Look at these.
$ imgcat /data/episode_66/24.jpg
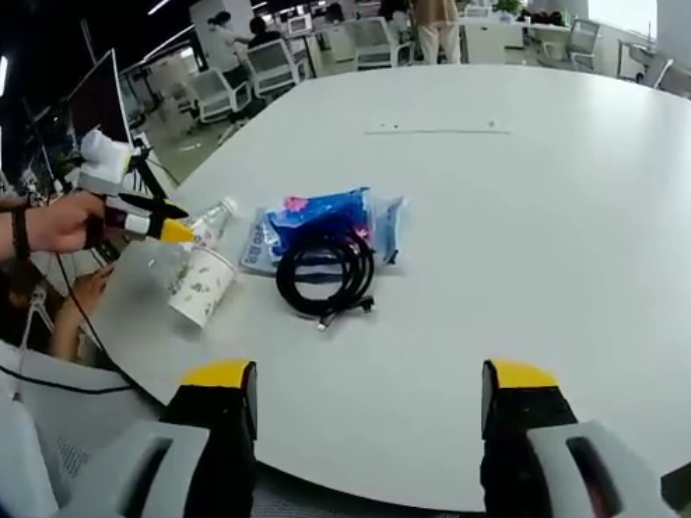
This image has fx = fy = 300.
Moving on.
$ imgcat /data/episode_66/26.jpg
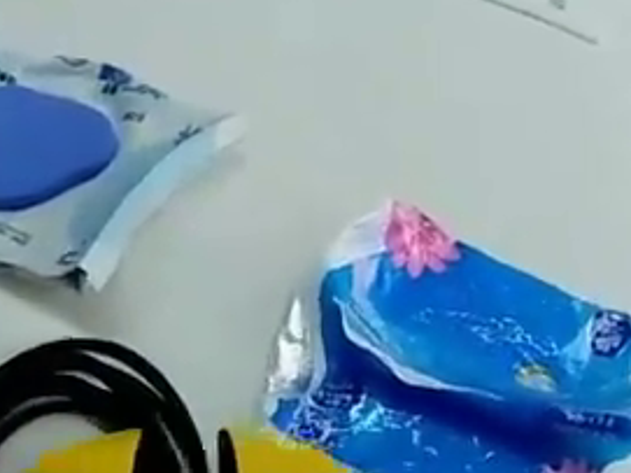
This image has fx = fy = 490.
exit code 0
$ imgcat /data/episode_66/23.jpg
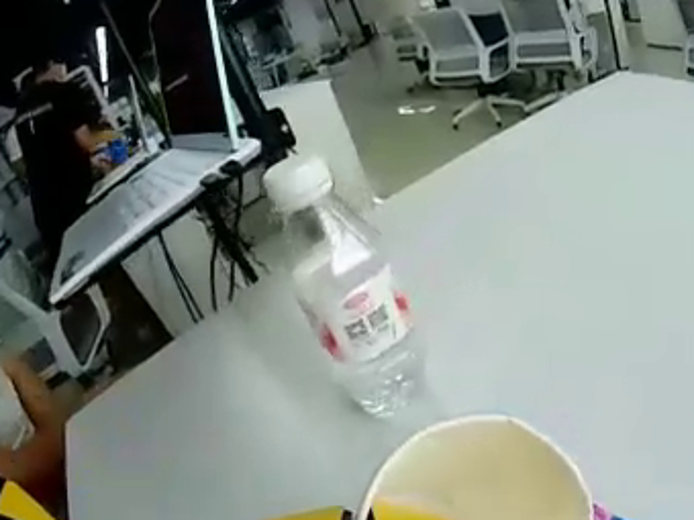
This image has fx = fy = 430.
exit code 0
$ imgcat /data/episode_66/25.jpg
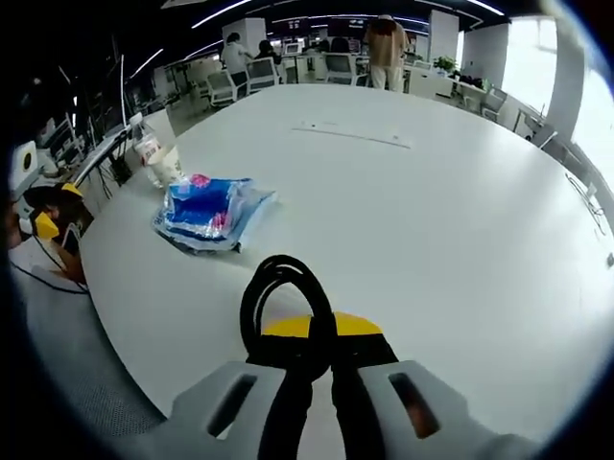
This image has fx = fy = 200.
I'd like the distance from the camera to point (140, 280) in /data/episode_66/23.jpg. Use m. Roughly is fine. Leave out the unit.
1.7
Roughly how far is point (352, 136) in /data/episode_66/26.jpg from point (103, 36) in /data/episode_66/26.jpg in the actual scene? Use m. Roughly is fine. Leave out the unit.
0.2
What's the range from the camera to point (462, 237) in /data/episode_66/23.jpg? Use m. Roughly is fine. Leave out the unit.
0.4
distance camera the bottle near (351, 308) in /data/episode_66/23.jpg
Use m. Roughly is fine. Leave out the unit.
0.2
